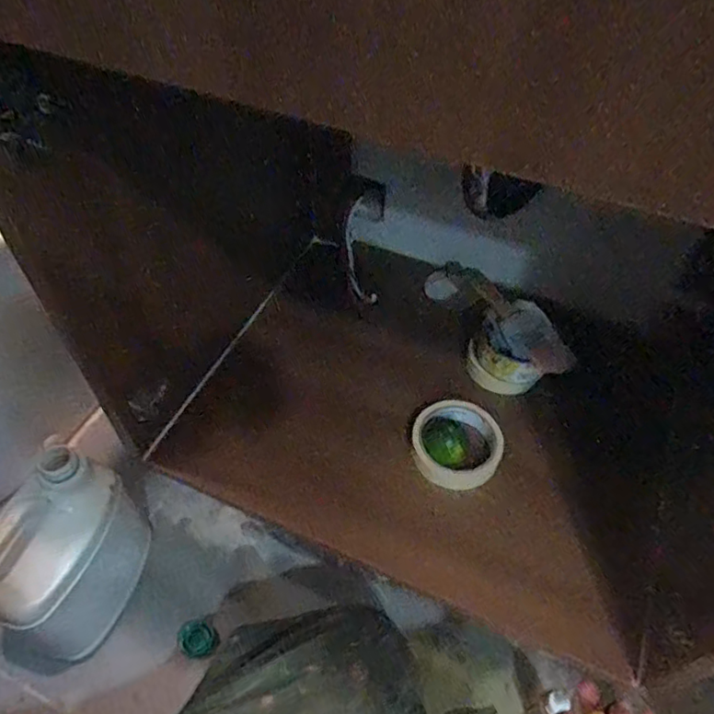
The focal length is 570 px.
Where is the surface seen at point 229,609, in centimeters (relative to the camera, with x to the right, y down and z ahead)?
(-16.3, 32.3, 73.6)

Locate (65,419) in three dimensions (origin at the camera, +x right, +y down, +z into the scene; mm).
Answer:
(-386, 82, 762)

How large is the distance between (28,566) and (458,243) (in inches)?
23.89

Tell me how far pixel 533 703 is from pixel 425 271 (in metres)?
0.539

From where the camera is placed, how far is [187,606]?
0.735 meters

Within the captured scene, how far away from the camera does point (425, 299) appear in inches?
31.33

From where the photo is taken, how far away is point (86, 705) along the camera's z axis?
66.5cm

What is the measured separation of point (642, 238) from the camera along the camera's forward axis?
1.956ft

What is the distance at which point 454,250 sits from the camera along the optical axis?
29.84 inches

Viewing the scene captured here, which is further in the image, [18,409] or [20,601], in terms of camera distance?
[18,409]

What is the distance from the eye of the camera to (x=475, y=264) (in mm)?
776

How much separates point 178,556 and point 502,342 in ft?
1.668

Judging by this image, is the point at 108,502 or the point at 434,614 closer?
the point at 108,502

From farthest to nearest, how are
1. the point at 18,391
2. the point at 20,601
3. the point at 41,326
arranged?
the point at 18,391, the point at 41,326, the point at 20,601

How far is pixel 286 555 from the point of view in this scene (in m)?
0.775

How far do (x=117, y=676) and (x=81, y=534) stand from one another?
21.4cm

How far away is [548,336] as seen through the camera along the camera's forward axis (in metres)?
0.622

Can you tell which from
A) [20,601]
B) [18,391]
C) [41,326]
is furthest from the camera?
[18,391]

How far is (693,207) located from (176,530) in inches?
28.82

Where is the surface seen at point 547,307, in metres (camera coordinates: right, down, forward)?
(0.209, -0.054, 0.630)

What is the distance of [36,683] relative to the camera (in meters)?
0.673

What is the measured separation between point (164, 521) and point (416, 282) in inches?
18.71

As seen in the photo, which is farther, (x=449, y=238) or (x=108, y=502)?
(x=449, y=238)
